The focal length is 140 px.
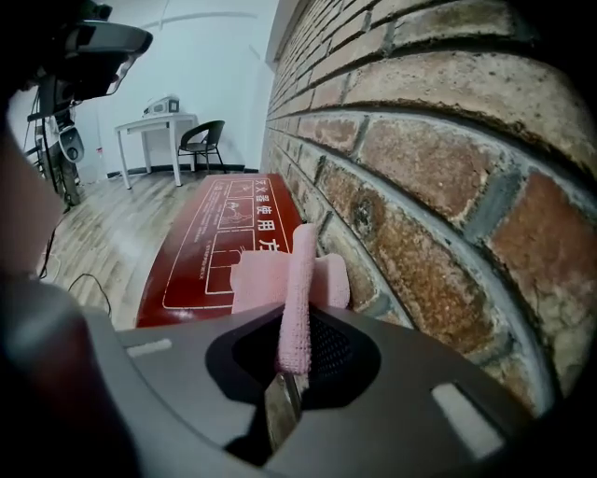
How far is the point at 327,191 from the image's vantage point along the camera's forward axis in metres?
0.180

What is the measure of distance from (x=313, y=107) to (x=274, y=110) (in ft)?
2.546

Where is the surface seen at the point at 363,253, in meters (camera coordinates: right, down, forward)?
(0.061, 0.017, 0.122)

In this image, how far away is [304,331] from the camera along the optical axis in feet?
0.243

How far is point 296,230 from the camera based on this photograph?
133 millimetres

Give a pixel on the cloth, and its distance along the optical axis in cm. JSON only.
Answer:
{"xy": [298, 281], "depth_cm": 9.9}

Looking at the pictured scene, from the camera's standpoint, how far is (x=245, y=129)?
1497 millimetres

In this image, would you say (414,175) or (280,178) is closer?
(414,175)

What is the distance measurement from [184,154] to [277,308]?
7.129ft

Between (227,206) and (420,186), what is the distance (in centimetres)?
23.5

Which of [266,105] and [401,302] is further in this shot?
[266,105]

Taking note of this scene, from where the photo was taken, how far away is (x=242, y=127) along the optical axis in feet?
4.827

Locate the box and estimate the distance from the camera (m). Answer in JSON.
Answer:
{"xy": [219, 244], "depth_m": 0.149}

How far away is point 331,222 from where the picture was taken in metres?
0.174

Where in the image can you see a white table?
(154, 126)

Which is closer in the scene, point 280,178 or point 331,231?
point 331,231

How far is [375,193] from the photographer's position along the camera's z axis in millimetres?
108

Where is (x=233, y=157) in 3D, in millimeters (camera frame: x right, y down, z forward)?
(-873, -1068, 1706)

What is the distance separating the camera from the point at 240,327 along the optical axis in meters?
0.063

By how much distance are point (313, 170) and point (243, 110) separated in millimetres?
1925
